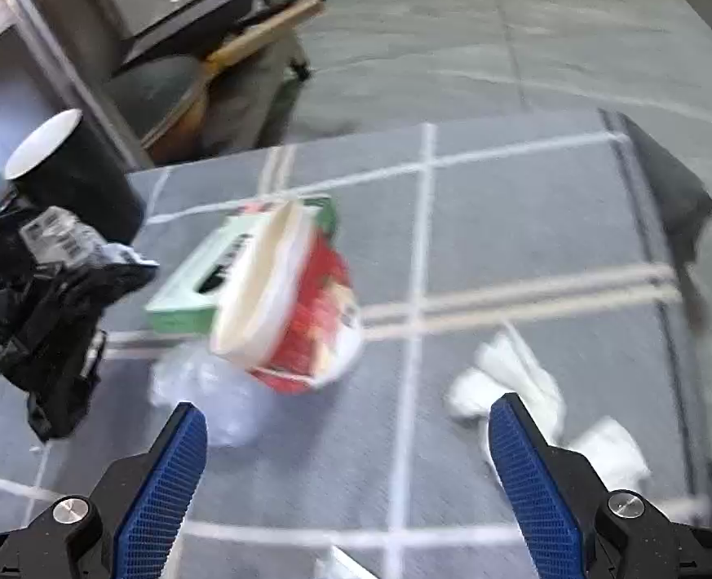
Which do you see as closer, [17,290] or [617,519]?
[617,519]

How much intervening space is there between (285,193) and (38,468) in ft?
0.90

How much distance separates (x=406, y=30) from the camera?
97.3 centimetres

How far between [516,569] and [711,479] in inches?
3.78

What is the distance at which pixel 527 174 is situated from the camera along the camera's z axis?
1.018 ft

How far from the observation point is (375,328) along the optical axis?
27.9cm

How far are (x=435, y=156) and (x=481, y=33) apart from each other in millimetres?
713

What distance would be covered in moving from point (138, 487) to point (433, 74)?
34.80 inches

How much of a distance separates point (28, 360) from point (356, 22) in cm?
109.8

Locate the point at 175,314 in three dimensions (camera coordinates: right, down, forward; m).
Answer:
(-0.095, 0.013, 0.254)

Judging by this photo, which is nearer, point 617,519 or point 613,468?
point 617,519

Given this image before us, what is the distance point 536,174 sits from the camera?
307 millimetres

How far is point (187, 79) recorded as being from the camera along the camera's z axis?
598 millimetres

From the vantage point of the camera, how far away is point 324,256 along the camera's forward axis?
0.26m

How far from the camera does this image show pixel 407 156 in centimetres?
35.6

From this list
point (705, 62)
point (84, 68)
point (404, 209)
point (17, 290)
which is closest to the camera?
point (17, 290)

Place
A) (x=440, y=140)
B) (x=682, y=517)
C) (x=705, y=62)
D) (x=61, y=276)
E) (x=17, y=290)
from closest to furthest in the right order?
(x=682, y=517) → (x=17, y=290) → (x=61, y=276) → (x=440, y=140) → (x=705, y=62)

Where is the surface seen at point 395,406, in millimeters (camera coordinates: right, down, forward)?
(20, 58, 246)

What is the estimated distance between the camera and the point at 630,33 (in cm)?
76.7

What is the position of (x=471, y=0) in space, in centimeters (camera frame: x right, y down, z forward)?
(26.9, -66.4, 100.0)

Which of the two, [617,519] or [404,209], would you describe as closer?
[617,519]

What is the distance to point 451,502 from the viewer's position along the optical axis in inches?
8.15

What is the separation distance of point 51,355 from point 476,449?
221 millimetres
